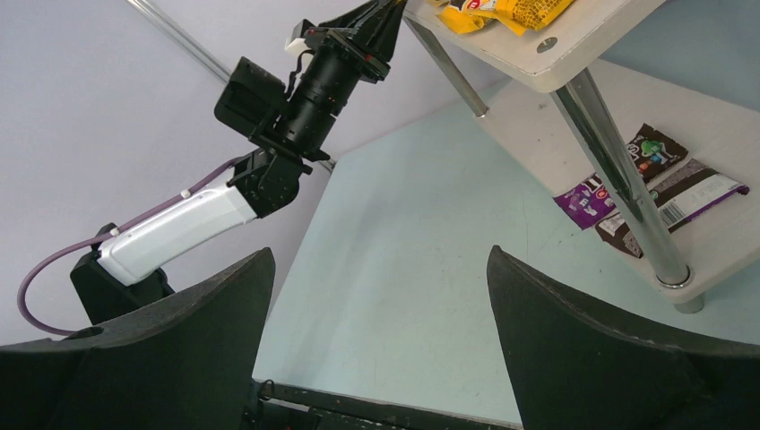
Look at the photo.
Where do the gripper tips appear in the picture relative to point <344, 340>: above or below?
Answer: Above
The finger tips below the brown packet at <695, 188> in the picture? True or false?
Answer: True
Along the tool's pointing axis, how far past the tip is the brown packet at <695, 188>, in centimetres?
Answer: 17.6
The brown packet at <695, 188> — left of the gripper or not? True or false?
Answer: False
